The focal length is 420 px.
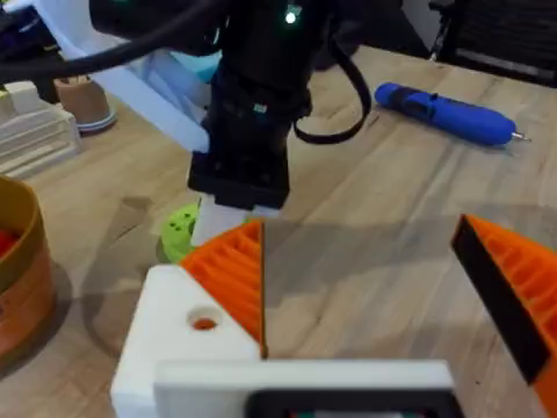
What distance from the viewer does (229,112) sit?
0.26 metres

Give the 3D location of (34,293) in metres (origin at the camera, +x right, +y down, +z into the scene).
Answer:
(-0.170, 0.059, 0.286)

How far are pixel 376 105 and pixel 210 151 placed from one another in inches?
19.09

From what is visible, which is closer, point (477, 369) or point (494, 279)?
point (494, 279)

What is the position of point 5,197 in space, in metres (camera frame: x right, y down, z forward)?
(-0.216, -0.009, 0.323)

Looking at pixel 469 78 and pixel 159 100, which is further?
pixel 469 78

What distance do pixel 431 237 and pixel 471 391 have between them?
0.17m

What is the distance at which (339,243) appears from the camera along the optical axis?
1.407 feet

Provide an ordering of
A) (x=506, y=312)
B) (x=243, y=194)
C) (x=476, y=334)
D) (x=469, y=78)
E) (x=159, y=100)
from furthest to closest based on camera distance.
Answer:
1. (x=469, y=78)
2. (x=476, y=334)
3. (x=243, y=194)
4. (x=159, y=100)
5. (x=506, y=312)

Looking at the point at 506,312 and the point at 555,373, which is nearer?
the point at 555,373

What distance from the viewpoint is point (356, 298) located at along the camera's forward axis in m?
0.37

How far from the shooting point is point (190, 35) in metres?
0.22

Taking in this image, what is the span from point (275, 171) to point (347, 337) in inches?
6.00

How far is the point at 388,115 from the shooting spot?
26.48 inches

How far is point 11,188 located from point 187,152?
255 millimetres

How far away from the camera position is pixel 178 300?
16.1cm

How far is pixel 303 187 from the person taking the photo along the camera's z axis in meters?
0.50

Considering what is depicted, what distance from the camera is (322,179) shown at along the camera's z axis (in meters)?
0.52

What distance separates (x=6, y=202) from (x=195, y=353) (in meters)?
0.27

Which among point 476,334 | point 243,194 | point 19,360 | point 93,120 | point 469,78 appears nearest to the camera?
point 243,194

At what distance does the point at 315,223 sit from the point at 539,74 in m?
1.56

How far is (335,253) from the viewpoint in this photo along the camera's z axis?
41.6 cm

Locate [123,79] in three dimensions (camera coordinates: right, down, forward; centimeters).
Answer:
(-8.8, -7.3, 23.5)
